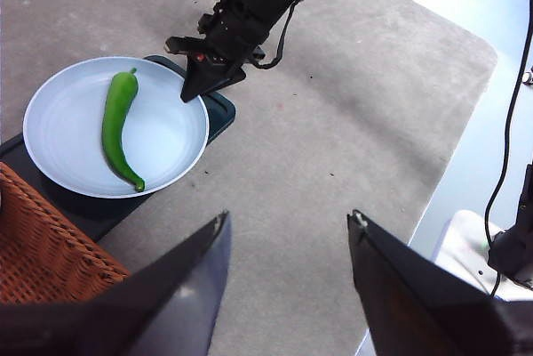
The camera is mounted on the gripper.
[request] Which way is the plate located at <166, 129>, left or right of the gripper jaws? Reply in plain English.
[reply] I'd say left.
[request] wrist camera vertical offset from the gripper's centerline to the basket located at <50, 262>
Answer in cm. Reply in plain English.
[reply] Roughly 16.6 cm down.
[request] How big is the sideways gap from the hand to the basket located at <50, 262>, and which way in cm? Reply in plain English.
[reply] It's 22.5 cm left.
